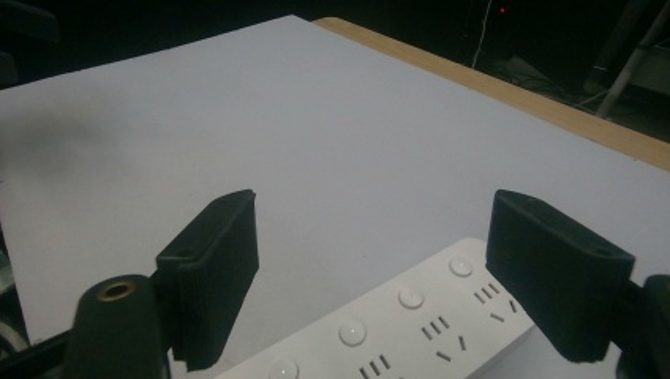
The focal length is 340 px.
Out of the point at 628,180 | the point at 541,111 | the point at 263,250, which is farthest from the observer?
the point at 541,111

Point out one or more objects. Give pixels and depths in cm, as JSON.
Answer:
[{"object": "strip", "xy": [395, 327], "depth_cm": 19.0}]

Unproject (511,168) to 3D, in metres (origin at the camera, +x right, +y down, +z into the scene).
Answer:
(0.175, -0.022, 0.336)

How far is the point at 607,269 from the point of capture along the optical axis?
6.4 cm

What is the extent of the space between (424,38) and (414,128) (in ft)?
4.684

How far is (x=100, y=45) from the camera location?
0.538 m

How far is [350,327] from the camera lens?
190mm

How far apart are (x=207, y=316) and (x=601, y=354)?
7.9 cm

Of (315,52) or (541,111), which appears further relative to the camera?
(315,52)

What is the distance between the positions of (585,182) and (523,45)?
1534 millimetres

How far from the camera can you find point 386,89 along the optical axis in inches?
17.32

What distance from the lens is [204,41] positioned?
0.552 m

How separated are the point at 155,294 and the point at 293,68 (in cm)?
46.2

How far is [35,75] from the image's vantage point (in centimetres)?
49.2

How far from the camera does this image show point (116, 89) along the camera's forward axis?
441 mm

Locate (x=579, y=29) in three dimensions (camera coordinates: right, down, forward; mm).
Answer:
(960, -631, 1329)

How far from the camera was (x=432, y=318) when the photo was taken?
0.194 metres

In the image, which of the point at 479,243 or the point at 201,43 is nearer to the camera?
the point at 479,243
